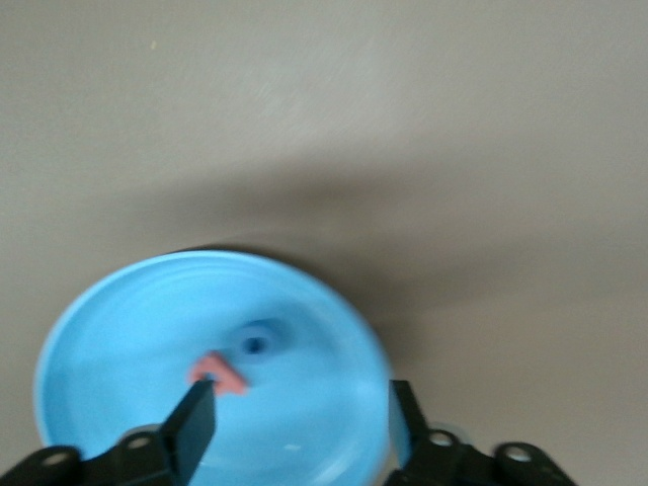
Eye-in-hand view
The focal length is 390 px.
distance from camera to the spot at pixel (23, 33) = 7.5 in.
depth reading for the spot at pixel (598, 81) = 8.1 in.
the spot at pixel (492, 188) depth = 8.6 in.
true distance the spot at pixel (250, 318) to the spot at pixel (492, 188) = 6.1 in.
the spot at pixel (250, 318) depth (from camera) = 8.9 in.
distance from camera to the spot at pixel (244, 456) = 9.8 in.
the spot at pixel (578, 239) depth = 8.9 in.
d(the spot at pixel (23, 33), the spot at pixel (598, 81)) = 11.5 in.
